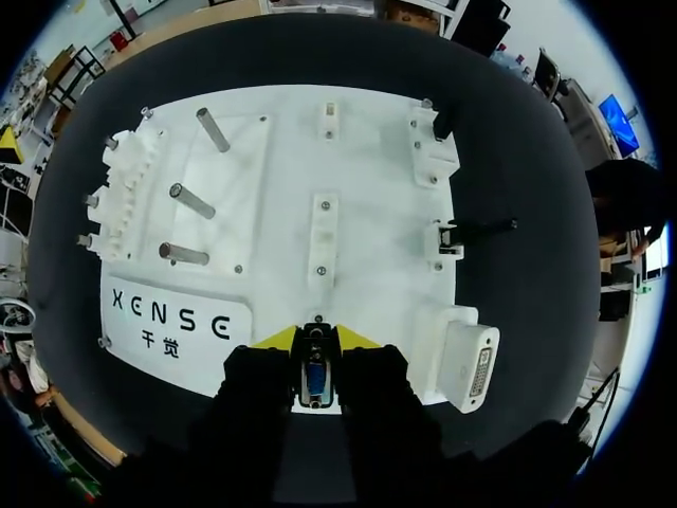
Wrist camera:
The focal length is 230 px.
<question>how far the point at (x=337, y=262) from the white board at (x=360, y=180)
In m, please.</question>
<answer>0.057</answer>
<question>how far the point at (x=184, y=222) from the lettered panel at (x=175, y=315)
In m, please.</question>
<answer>0.066</answer>
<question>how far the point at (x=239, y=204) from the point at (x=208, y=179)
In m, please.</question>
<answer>0.034</answer>
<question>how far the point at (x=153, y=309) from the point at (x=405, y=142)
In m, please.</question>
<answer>0.229</answer>
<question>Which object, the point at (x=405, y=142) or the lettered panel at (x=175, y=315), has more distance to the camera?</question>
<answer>point at (x=405, y=142)</answer>
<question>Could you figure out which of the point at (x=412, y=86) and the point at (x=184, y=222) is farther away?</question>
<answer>point at (x=412, y=86)</answer>
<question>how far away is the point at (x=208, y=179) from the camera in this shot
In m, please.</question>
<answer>0.137</answer>
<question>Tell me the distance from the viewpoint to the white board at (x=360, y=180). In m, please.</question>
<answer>0.145</answer>
